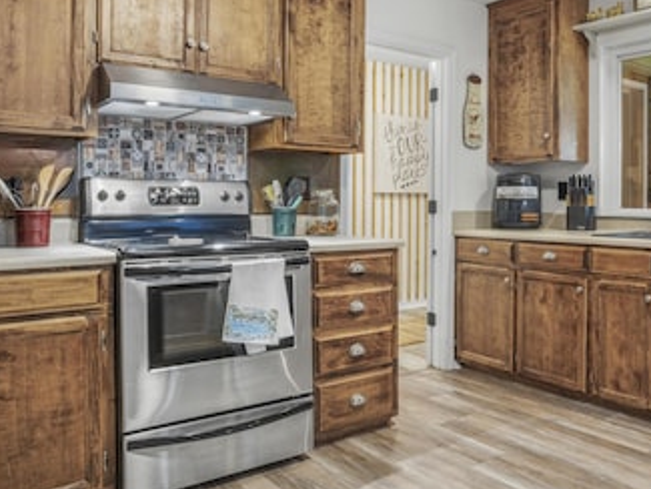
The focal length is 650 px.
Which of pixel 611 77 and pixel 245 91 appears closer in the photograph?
pixel 245 91

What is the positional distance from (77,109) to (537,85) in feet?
8.84

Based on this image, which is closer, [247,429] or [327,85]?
[247,429]

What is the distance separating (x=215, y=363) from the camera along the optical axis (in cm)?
264

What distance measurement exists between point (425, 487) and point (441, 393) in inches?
49.0

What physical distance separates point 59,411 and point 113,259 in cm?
54

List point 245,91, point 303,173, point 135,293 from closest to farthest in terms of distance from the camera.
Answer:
point 135,293 → point 245,91 → point 303,173

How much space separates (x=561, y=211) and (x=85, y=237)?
9.53 ft

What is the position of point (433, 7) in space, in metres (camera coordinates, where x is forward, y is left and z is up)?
(4.05, -0.70, 1.53)

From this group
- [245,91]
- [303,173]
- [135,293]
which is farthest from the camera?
[303,173]

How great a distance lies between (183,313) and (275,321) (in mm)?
354

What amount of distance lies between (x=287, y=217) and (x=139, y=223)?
70 cm

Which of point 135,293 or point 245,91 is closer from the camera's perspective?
point 135,293

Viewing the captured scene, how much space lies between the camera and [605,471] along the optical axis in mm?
2548

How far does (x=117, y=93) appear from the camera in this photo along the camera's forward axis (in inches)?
103

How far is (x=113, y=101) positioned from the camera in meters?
2.64

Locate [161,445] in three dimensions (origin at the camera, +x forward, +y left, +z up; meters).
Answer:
(2.53, 0.58, -0.74)

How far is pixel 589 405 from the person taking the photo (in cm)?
339

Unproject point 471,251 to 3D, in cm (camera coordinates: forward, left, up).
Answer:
(409, -95, -4)

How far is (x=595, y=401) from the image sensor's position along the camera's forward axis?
11.1 feet

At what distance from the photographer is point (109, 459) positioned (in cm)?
250

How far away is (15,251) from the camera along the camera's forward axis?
2.54 m

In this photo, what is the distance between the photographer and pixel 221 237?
315cm
